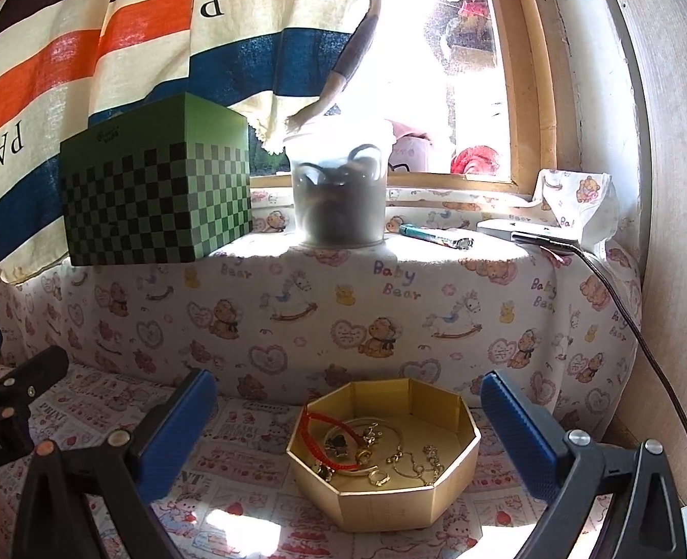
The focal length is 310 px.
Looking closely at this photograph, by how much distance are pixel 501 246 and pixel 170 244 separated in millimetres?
266

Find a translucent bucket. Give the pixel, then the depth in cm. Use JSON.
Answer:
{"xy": [337, 186], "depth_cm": 23.2}

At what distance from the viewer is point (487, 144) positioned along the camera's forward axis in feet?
1.469

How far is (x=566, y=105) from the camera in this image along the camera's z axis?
0.884 ft

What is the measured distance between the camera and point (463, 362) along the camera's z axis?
0.248m

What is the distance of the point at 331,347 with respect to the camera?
255 millimetres

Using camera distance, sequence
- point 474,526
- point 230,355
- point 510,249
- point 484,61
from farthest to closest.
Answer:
point 484,61
point 230,355
point 510,249
point 474,526

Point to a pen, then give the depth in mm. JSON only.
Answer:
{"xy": [437, 237], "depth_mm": 254}

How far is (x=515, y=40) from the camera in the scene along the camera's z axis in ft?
0.951

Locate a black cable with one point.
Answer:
[658,370]

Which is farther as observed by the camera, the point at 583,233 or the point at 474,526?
the point at 583,233

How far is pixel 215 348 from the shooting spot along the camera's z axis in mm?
266

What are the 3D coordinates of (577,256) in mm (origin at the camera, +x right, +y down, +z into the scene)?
(198, -20, 211)

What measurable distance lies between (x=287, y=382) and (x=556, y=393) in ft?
0.808

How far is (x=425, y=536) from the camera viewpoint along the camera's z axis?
5.19 inches

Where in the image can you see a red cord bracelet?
[320,434]

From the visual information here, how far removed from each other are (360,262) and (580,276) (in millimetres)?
187

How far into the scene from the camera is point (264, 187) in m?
0.377

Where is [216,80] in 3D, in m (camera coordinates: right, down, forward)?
(-0.120, -0.186, 0.233)

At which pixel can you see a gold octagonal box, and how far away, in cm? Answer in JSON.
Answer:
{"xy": [384, 495], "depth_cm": 13.1}

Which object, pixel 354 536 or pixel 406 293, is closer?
pixel 354 536

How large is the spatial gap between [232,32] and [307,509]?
39.3 cm
